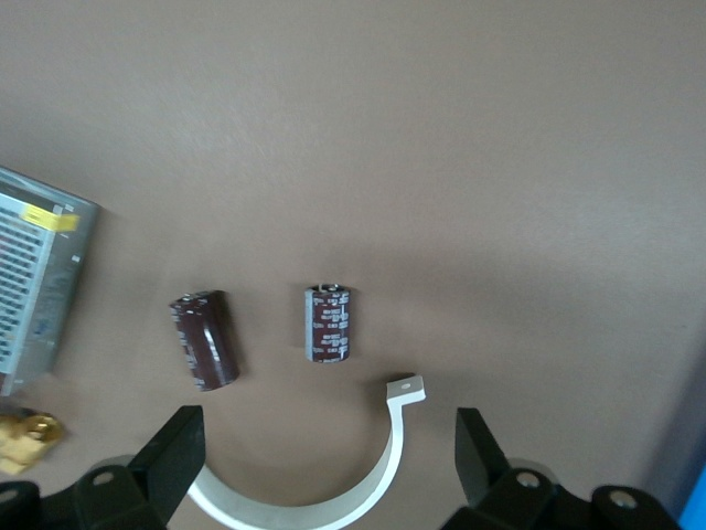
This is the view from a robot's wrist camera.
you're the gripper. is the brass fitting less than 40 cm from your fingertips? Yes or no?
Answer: yes
